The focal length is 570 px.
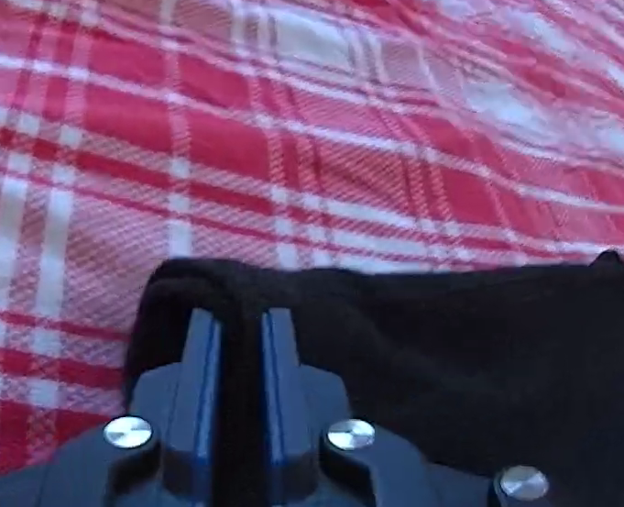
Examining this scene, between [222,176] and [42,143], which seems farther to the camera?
[222,176]

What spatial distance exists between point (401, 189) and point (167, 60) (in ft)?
0.369

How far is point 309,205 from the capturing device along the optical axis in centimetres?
20.5

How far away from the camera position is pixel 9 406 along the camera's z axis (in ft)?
0.367

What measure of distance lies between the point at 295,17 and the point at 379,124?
8.3cm

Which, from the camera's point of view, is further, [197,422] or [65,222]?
[65,222]

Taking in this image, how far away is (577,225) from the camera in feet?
1.013

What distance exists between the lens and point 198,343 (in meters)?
0.101

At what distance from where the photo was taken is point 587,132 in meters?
0.410

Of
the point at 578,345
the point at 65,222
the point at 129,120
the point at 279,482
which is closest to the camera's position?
the point at 279,482

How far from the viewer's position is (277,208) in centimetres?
19.5

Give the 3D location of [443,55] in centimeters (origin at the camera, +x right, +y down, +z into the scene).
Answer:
(9.1, -12.9, 35.2)

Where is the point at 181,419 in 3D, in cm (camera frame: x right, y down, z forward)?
(-2.0, 2.7, 8.5)

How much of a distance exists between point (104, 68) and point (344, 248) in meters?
0.111

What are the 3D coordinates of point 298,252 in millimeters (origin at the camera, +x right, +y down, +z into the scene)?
(-5, 0, 189)

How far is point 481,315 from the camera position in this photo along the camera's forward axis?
7.64 inches

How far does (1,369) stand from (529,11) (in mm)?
612

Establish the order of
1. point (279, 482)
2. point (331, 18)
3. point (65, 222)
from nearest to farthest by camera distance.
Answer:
point (279, 482) < point (65, 222) < point (331, 18)

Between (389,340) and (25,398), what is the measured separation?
108 mm

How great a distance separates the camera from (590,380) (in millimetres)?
205

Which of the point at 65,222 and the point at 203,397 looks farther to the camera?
the point at 65,222

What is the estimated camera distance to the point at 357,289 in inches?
6.95

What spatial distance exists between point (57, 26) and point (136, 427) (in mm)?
173
